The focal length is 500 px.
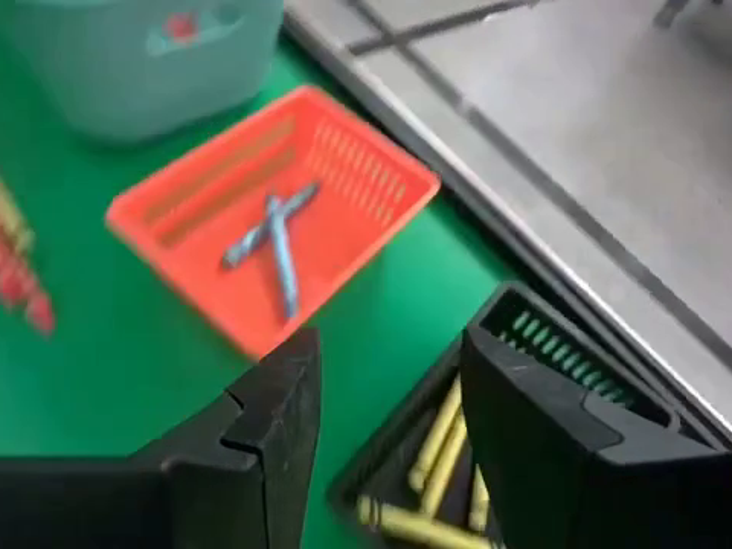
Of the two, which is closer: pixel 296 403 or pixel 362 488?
pixel 296 403

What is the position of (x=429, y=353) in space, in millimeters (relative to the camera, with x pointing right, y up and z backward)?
(39, -48, -306)

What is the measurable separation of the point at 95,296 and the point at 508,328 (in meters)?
0.238

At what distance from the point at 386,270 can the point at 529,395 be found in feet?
0.837

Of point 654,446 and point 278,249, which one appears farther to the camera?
point 278,249

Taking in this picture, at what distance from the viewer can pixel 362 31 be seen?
1896 millimetres

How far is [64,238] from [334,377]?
182 mm

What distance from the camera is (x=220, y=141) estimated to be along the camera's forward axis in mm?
281

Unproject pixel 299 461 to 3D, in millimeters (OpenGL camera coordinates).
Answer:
(-11, -30, -78)

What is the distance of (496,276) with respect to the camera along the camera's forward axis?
346mm

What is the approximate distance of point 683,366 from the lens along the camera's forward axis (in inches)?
55.13

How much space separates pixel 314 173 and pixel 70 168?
6.31 inches

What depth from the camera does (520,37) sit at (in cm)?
210.5

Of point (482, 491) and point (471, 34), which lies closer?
point (482, 491)

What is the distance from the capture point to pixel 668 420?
0.255 meters

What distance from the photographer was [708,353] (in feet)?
4.739

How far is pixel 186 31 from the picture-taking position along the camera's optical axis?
29.3cm

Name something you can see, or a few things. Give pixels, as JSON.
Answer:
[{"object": "black tray", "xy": [542, 353]}]
